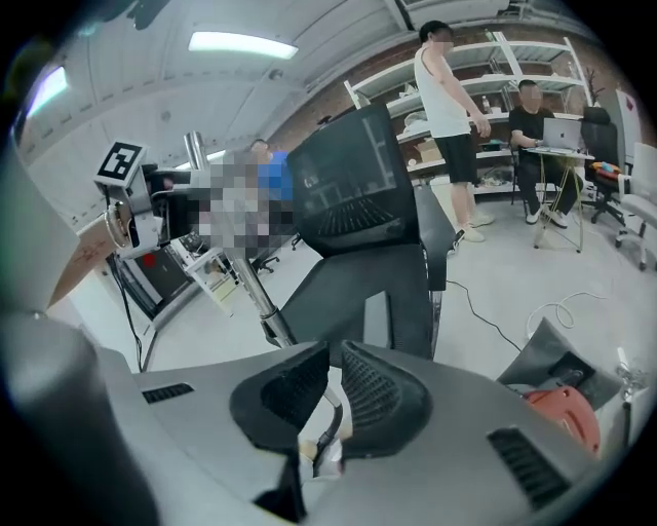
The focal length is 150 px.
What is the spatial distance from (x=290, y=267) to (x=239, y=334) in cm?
118.7

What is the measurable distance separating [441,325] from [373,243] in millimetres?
551

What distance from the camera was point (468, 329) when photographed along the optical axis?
22.47 inches

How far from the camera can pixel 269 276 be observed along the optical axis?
2.293m

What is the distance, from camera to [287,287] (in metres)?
1.818

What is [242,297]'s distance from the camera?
2.050 meters

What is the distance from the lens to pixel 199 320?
208.0cm

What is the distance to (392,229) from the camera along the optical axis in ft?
1.719

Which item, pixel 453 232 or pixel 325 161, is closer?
pixel 453 232

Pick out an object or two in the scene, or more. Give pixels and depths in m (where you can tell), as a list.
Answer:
- nozzle [375,307]: 0.369 m
- wand [253,288]

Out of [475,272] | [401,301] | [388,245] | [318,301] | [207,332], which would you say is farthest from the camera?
[207,332]

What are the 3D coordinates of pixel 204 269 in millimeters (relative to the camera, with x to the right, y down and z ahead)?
(-2337, 77, 2386)

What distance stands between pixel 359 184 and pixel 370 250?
264 mm

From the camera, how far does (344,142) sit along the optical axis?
19.52 inches

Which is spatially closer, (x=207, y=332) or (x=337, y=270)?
(x=337, y=270)

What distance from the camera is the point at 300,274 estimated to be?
1.963 metres

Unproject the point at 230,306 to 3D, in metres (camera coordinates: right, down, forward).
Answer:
(-1.472, 0.596, 1.979)

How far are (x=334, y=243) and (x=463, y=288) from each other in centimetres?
80.3
